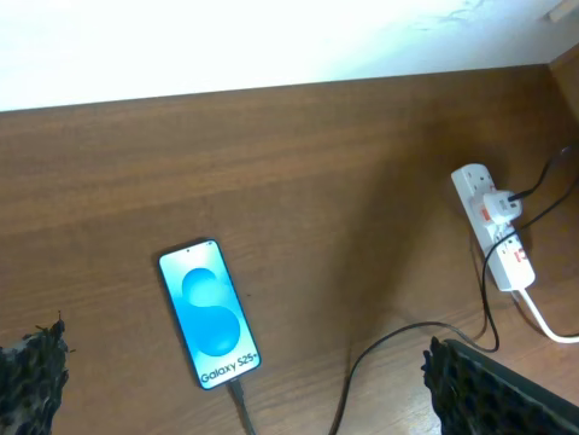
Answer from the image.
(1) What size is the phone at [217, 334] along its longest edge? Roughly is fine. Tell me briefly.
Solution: Looks like 16 cm.
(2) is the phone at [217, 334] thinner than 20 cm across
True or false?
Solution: true
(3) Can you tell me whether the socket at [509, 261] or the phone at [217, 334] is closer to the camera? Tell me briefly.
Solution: I'd say the phone.
